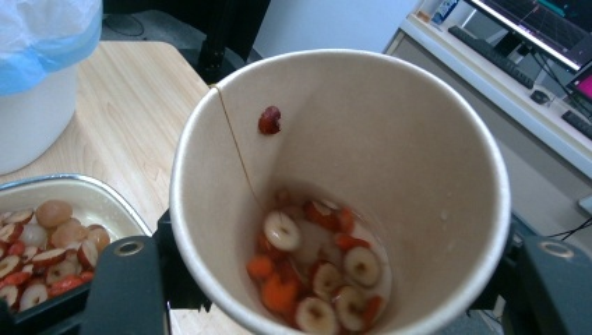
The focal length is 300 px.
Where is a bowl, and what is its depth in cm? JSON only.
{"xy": [383, 145], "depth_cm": 11.7}
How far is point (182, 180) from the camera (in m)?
0.073
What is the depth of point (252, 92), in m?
0.095
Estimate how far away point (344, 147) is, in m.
0.131
